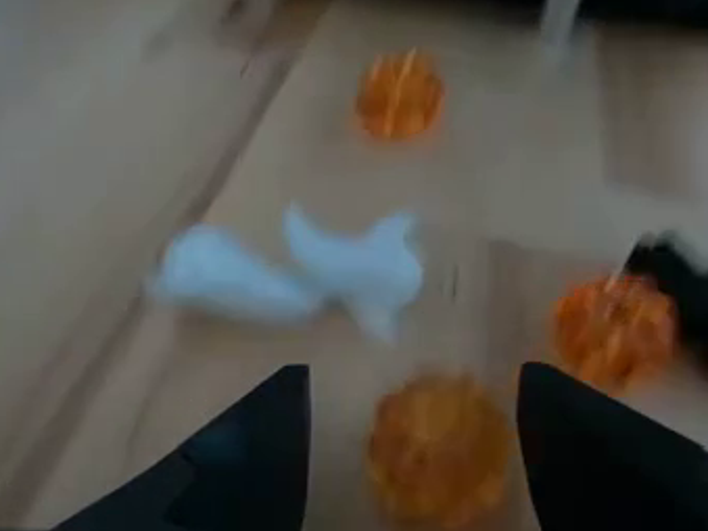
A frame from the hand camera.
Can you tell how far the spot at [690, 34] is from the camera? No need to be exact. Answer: 243 millimeters.
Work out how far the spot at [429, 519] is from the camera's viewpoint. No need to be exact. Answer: 107 millimeters.
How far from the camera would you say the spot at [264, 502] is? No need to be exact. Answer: 73 millimeters.
